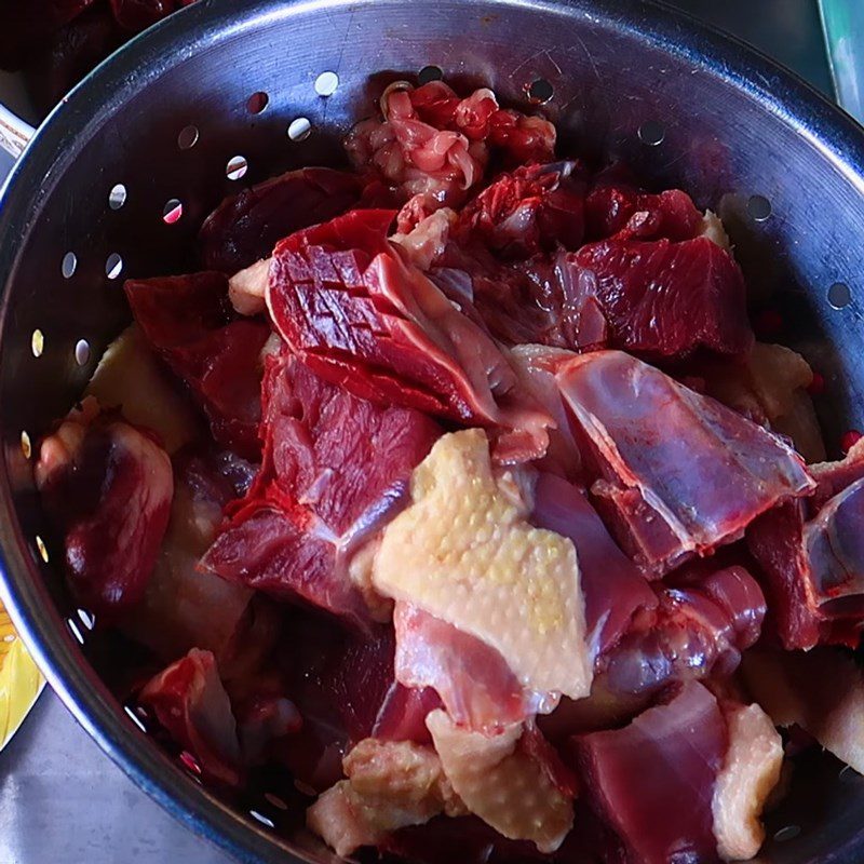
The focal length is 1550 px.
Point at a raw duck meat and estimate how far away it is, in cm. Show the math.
Location: (394, 333)
Endpoints: (278, 246), (545, 445)
Size in the image = √((545 - 278)² + (445 - 246)²) = 333 px
True size ≈ 7.0 cm
Distance from the camera = focal length × true size / size in the image = 1550 × 7.0 / 333 = 32.6 cm
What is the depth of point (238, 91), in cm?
35.1
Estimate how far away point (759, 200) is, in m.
0.36
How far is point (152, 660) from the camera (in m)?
0.33
